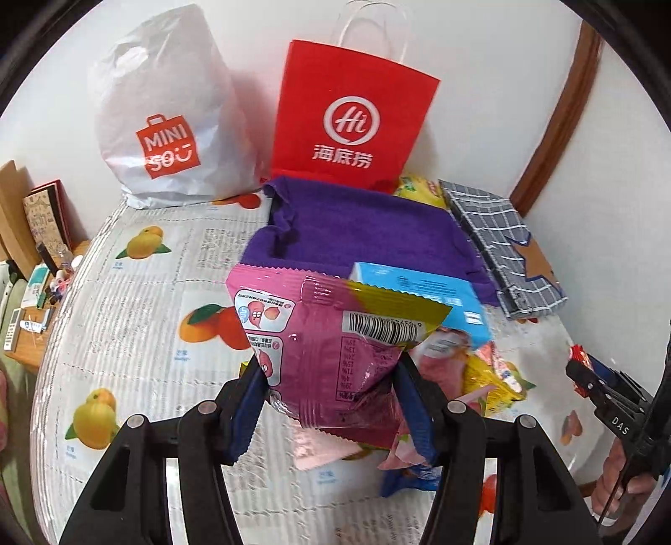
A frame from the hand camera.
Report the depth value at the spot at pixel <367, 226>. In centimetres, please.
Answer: 40.9 centimetres
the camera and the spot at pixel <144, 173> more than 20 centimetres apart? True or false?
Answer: True
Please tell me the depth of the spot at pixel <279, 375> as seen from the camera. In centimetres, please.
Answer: 9.4 centimetres
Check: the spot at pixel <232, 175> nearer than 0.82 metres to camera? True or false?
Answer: True
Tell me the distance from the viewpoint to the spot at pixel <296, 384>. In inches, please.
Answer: 3.7 inches
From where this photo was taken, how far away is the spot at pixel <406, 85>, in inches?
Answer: 11.0 inches
